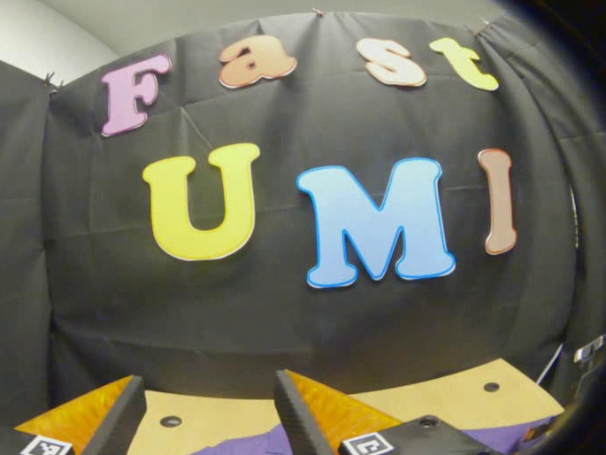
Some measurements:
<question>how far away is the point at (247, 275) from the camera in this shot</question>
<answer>That's 70.9 cm.</answer>
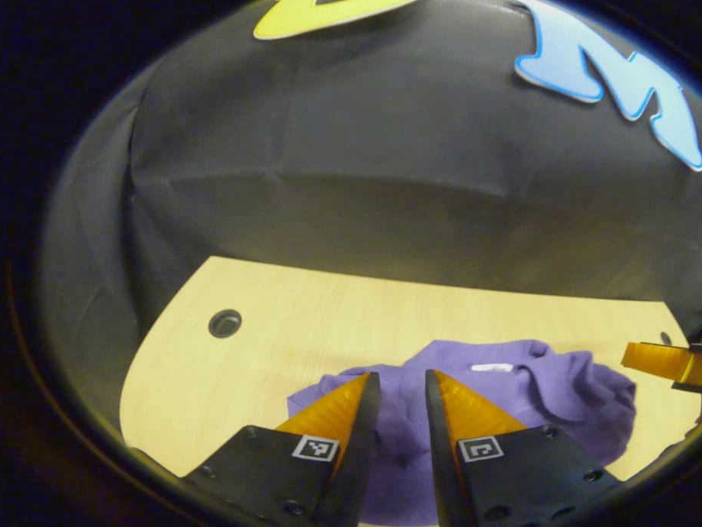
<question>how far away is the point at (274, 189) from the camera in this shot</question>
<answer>That's 34.4 cm.</answer>
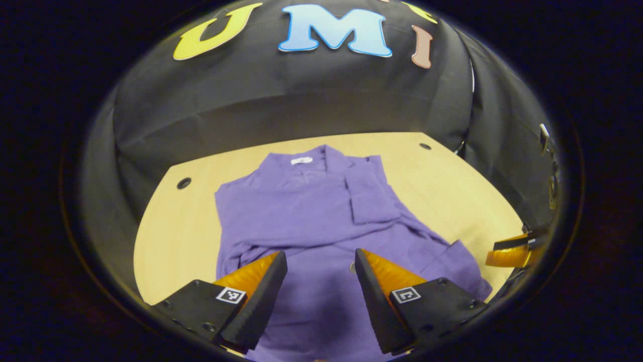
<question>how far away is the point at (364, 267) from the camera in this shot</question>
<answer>That's 10.6 cm.</answer>
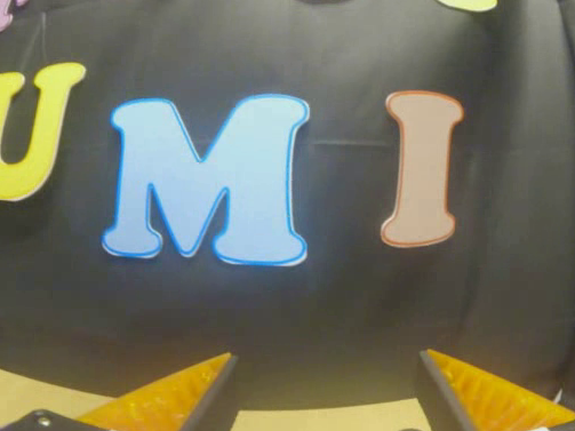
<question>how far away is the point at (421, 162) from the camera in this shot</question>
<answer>That's 63.8 cm.</answer>
